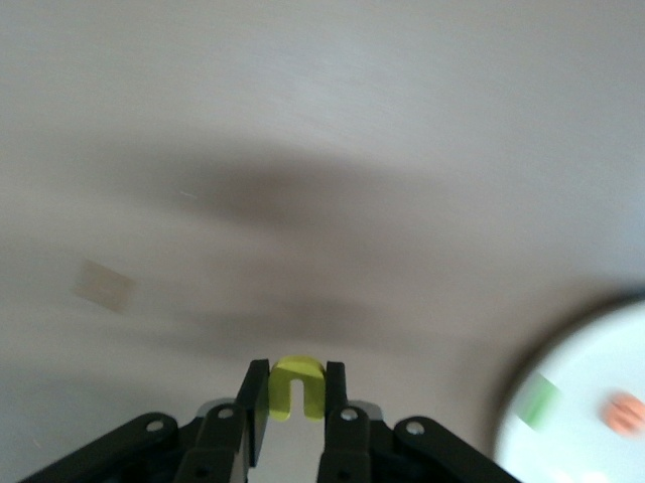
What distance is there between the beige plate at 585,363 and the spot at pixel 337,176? 192 mm
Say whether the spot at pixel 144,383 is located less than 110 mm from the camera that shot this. No
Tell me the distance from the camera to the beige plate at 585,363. 239 mm
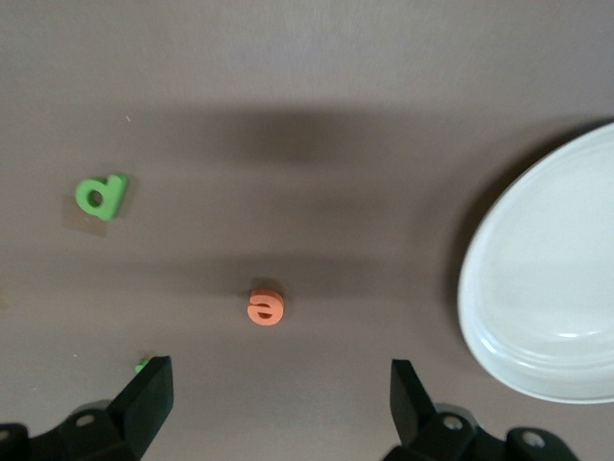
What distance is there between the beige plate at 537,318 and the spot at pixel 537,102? 147 mm
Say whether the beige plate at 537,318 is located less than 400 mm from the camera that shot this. Yes
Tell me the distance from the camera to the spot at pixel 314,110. 218 mm
